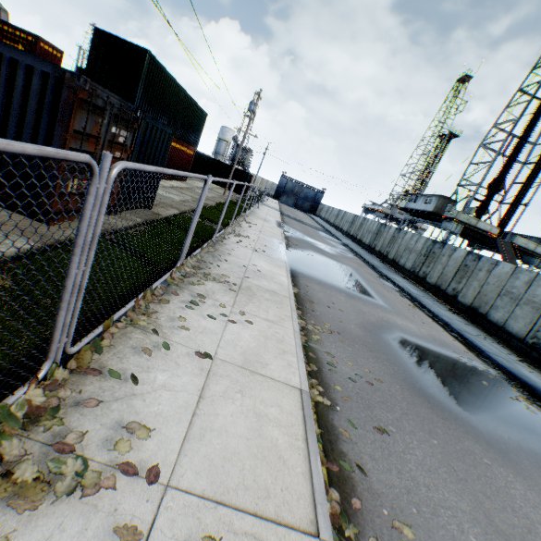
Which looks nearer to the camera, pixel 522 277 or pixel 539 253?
pixel 522 277

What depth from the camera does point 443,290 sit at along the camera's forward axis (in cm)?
1884

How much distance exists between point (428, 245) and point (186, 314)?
21899 mm

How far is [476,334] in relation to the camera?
1333 centimetres

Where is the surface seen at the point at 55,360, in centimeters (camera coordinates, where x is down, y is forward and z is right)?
(85, 278, -204)

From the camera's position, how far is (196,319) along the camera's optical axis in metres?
4.96

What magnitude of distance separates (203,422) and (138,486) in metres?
0.87

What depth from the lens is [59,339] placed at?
2657mm

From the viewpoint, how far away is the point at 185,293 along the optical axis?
5.69 m

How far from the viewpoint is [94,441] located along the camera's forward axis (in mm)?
2487

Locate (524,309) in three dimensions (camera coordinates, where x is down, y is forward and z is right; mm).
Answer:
(1691, 13305, 11165)

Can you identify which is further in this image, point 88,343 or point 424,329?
point 424,329

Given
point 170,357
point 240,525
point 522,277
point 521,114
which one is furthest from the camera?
point 521,114

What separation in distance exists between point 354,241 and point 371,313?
2948 cm

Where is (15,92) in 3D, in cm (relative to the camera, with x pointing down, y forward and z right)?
(-341, 546, -487)

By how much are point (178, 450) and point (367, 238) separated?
114ft

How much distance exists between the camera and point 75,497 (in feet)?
6.84

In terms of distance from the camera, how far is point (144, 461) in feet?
8.21

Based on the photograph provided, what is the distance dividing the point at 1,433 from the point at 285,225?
25.5m

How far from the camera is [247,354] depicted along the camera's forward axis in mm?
4604

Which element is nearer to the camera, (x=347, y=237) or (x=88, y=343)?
(x=88, y=343)

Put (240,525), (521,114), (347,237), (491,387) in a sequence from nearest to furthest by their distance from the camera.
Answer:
(240,525) < (491,387) < (521,114) < (347,237)

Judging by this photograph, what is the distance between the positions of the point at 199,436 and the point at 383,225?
1270 inches
